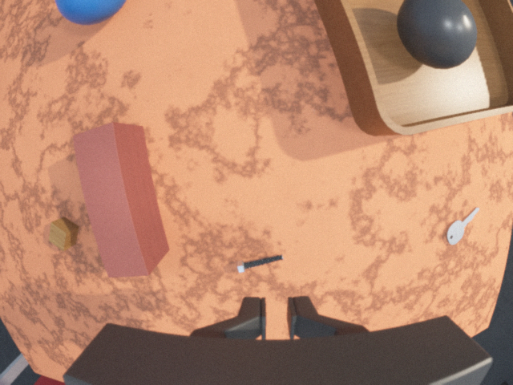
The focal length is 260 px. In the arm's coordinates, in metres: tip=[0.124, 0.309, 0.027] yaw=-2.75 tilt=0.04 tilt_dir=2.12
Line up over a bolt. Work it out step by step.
Bolt: pixel (257, 262)
Going straight down, the gripper lands at: (269, 252)
Offset right in the image ≈ -0.010 m
Offset up in the image ≈ -0.006 m
Image right, in the arm's axes = (cos(yaw), sin(yaw)) = (cos(-2.75), sin(-2.75)) = (-0.924, -0.382)
Image up, in the arm's axes = (-sin(yaw), cos(yaw)) = (0.382, -0.924)
Move = offset right · image right + offset up · image up = -0.010 · (-0.924, -0.382) + (-0.006) · (0.382, -0.924) = (0.007, 0.009) m
New position = tip + move = (0.124, 0.309) + (0.007, 0.009) = (0.131, 0.318) m
Length of the move = √(0.007² + 0.009²) = 0.011 m
Lined up to begin with (within 0.02 m)? 0.011 < 0.02, so yes
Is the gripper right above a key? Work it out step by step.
Key: pixel (458, 228)
Going straight down, the gripper lands at: (269, 252)
Offset right in the image ≈ 0.189 m
Offset up in the image ≈ 0.016 m
Image right, in the arm's axes = (cos(yaw), sin(yaw)) = (cos(-2.75), sin(-2.75)) = (-0.924, -0.382)
Image up, in the arm's axes = (-sin(yaw), cos(yaw)) = (0.382, -0.924)
Move = offset right · image right + offset up · image up = 0.189 · (-0.924, -0.382) + 0.016 · (0.382, -0.924) = (-0.169, -0.087) m
New position = tip + move = (0.124, 0.309) + (-0.169, -0.087) = (-0.045, 0.222) m
Length of the move = √((-0.169)² + (-0.087)²) = 0.190 m
Lined up (within 0.02 m)? 0.190 ≥ 0.02, so no
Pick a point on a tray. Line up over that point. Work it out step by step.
Tray: pixel (413, 79)
Going straight down, the gripper lands at: (269, 252)
Offset right in the image ≈ 0.120 m
Offset up in the image ≈ 0.147 m
Image right, in the arm's axes = (cos(yaw), sin(yaw)) = (cos(-2.75), sin(-2.75)) = (-0.924, -0.382)
Image up, in the arm's axes = (-sin(yaw), cos(yaw)) = (0.382, -0.924)
Move = offset right · image right + offset up · image up = 0.120 · (-0.924, -0.382) + 0.147 · (0.382, -0.924) = (-0.055, -0.182) m
New position = tip + move = (0.124, 0.309) + (-0.055, -0.182) = (0.069, 0.127) m
Length of the move = √((-0.055)² + (-0.182)²) = 0.190 m
Lined up to begin with (within 0.02 m)? 0.190 ≥ 0.02, so no
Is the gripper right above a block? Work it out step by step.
Block: pixel (121, 198)
Going straight down, the gripper lands at: (269, 252)
Offset right in the image ≈ -0.097 m
Offset up in the image ≈ 0.054 m
Image right, in the arm's axes = (cos(yaw), sin(yaw)) = (cos(-2.75), sin(-2.75)) = (-0.924, -0.382)
Image up, in the arm's axes = (-sin(yaw), cos(yaw)) = (0.382, -0.924)
Move = offset right · image right + offset up · image up = -0.097 · (-0.924, -0.382) + 0.054 · (0.382, -0.924) = (0.110, -0.013) m
New position = tip + move = (0.124, 0.309) + (0.110, -0.013) = (0.234, 0.296) m
Length of the move = √(0.110² + (-0.013)²) = 0.111 m
Lined up (within 0.02 m)? 0.111 ≥ 0.02, so no
